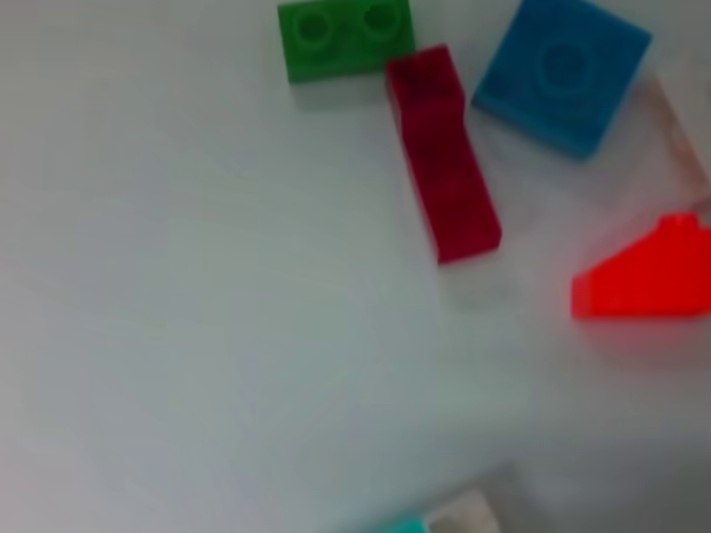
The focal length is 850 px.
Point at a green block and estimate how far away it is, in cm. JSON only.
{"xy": [345, 35], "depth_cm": 20.6}
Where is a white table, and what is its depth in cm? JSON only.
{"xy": [111, 341], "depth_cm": 20.7}
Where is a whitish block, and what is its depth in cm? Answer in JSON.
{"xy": [699, 129], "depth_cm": 20.4}
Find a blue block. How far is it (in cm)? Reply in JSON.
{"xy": [561, 72], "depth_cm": 20.5}
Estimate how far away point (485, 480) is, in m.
0.208
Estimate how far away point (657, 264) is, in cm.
20.2
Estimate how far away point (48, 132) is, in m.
0.210
